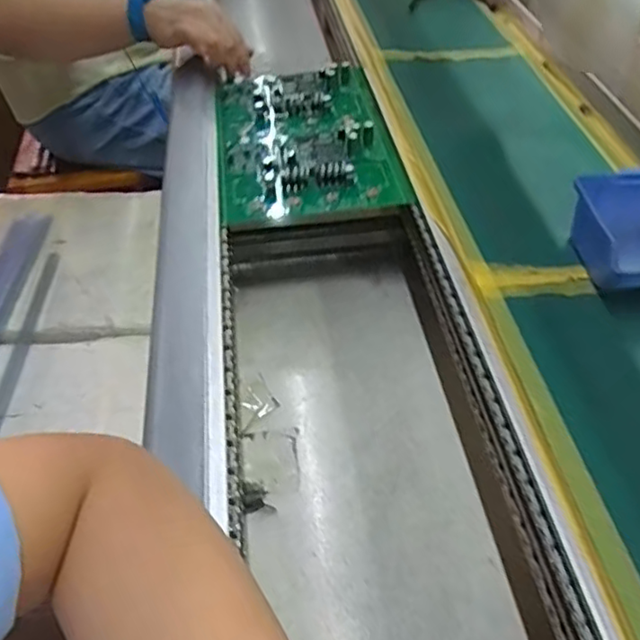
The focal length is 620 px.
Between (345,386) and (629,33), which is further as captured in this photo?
(629,33)

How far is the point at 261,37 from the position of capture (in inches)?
60.07

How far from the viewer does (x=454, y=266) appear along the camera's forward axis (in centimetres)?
46.3

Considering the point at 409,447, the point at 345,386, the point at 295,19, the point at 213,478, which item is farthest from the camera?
the point at 295,19

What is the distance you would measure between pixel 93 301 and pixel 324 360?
385mm

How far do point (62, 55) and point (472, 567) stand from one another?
0.731m

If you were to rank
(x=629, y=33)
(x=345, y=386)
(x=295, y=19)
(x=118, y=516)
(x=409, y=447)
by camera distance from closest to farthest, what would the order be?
1. (x=118, y=516)
2. (x=409, y=447)
3. (x=345, y=386)
4. (x=629, y=33)
5. (x=295, y=19)

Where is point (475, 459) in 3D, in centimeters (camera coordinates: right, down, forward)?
(12.0, 10.7, 47.6)

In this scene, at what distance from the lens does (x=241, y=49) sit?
0.699m

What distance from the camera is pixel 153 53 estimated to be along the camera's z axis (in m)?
1.103

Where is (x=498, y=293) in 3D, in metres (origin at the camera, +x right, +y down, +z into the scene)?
(0.121, -0.018, 0.422)

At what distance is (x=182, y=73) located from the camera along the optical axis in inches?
28.51

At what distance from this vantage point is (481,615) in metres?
0.392

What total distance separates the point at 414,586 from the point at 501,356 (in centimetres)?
16.1

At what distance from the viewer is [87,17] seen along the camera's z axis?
2.333 ft

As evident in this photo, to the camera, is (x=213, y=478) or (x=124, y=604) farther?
(x=213, y=478)

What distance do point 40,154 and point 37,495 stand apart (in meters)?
1.033

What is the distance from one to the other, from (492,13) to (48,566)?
82.8 cm

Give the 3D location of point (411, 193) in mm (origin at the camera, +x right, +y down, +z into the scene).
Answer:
(79, -109, 536)

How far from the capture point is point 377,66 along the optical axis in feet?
2.285

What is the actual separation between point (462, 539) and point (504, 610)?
0.052 m

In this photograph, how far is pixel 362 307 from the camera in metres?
0.600

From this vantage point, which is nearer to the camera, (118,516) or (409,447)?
(118,516)
